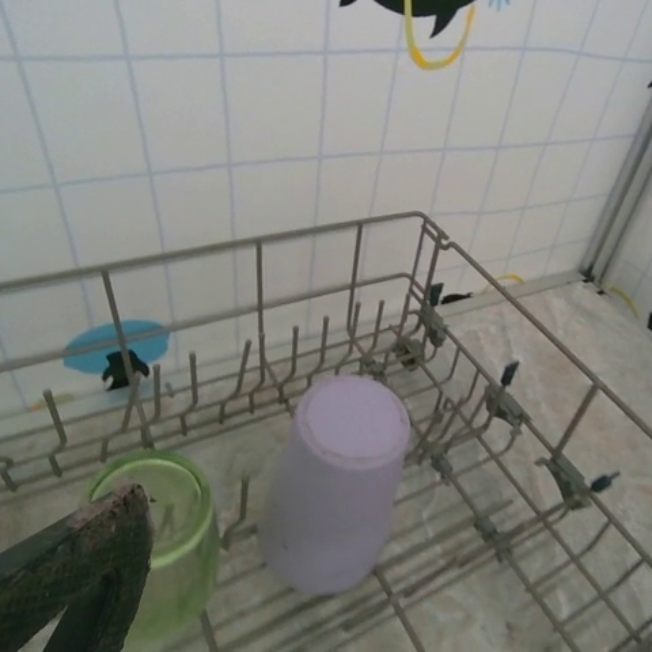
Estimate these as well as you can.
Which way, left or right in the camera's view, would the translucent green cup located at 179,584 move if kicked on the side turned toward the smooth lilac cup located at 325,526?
left

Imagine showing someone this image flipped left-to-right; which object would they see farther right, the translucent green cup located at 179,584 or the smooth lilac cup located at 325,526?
the translucent green cup

